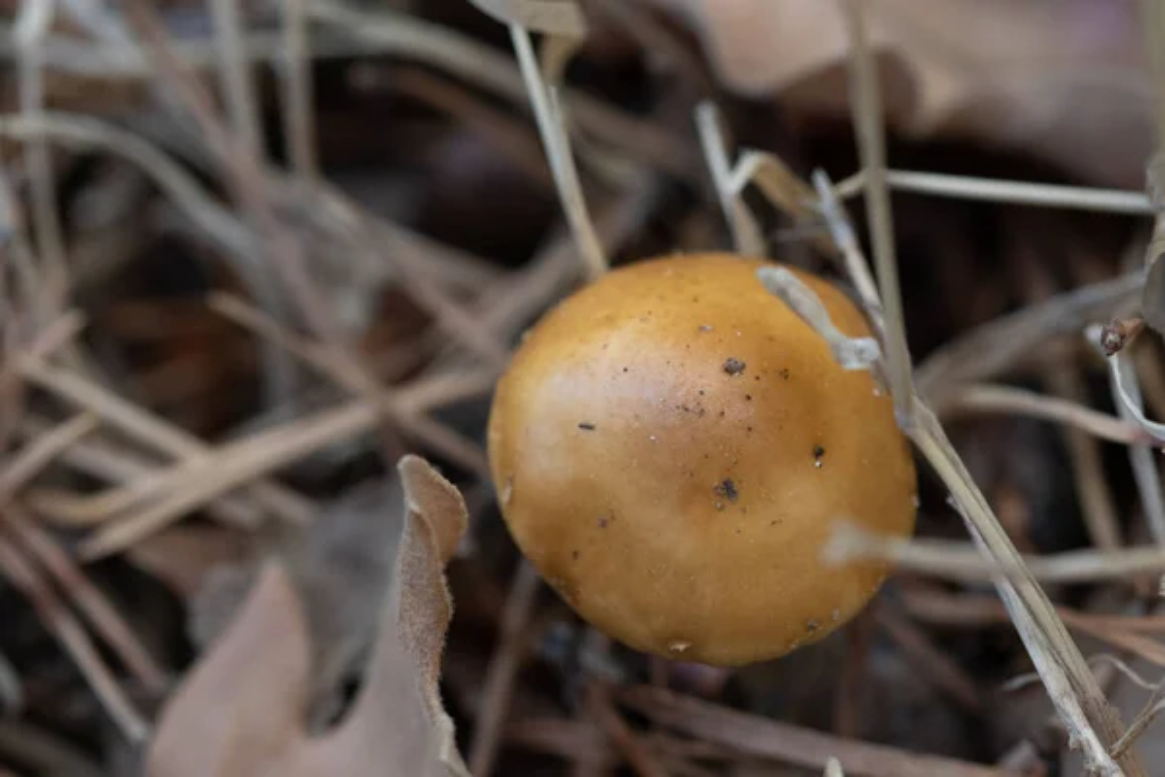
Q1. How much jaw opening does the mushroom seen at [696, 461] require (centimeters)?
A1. 3.6cm

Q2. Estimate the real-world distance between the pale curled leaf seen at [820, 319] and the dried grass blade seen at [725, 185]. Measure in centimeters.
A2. 3.3cm

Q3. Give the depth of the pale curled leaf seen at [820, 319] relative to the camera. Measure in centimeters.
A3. 13.8cm

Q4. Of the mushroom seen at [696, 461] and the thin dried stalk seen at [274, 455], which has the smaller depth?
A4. the mushroom

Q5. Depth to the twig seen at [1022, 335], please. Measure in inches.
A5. 7.2in

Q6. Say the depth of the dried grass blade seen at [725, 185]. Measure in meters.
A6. 0.167m

